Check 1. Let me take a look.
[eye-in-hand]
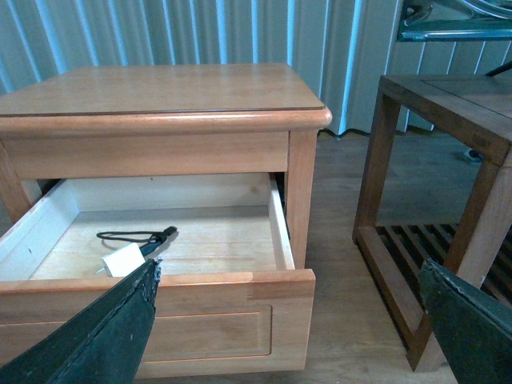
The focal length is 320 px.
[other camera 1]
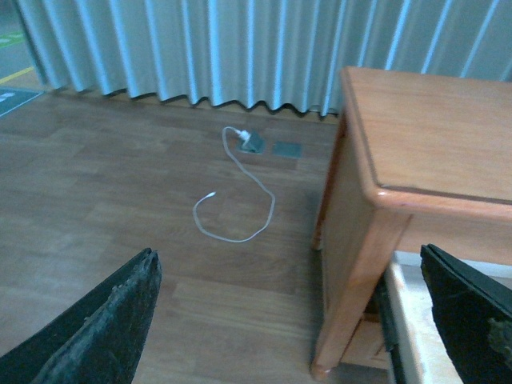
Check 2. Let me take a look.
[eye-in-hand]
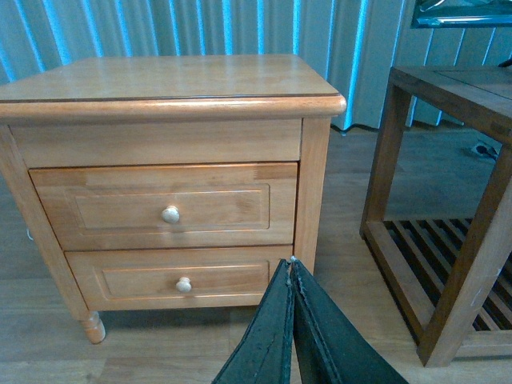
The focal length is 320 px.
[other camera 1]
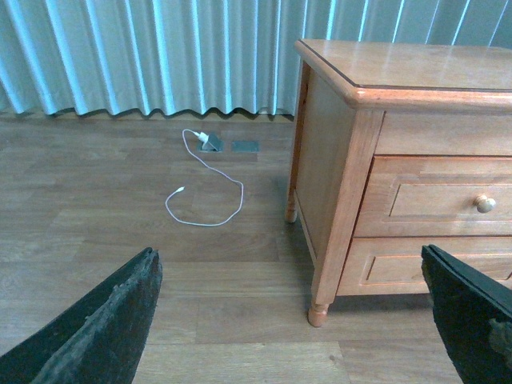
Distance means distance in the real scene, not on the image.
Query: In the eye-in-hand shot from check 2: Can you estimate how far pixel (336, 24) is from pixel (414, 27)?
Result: 41.6 inches.
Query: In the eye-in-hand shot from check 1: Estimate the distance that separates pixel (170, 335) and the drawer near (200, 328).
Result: 1.2 inches.
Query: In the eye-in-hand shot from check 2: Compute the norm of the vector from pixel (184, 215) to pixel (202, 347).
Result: 12.7 inches.
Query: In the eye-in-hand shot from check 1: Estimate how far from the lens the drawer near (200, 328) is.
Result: 12.1 inches.
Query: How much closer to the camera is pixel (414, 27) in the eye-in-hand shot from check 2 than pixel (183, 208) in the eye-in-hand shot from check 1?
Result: 4.2 inches.
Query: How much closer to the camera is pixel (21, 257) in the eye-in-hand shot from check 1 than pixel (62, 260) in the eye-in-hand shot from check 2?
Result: 4.3 inches.
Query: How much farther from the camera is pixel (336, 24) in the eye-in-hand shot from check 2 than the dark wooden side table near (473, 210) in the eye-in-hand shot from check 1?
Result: 37.3 inches.
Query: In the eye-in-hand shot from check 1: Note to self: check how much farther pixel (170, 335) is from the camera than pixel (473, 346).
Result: 9.3 inches.
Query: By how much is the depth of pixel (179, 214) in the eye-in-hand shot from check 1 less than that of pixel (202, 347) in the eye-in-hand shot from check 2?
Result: 3.7 inches.
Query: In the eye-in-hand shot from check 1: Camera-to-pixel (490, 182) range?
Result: 15.7 inches.
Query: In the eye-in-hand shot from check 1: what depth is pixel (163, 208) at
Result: 22.1 inches.
